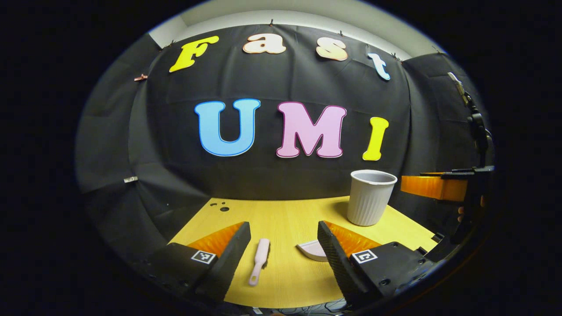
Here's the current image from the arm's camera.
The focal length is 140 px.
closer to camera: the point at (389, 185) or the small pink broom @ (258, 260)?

the small pink broom @ (258, 260)

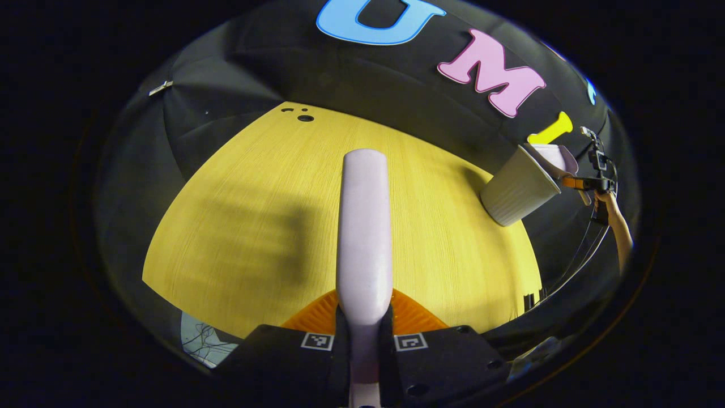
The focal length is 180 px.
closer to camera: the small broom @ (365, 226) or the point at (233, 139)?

the small broom @ (365, 226)

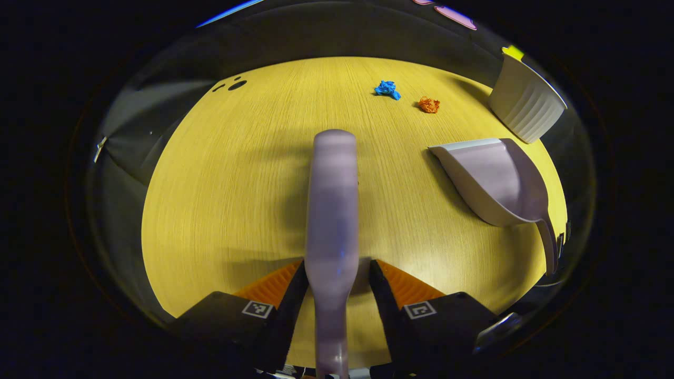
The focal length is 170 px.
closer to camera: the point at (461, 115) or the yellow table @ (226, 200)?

the yellow table @ (226, 200)

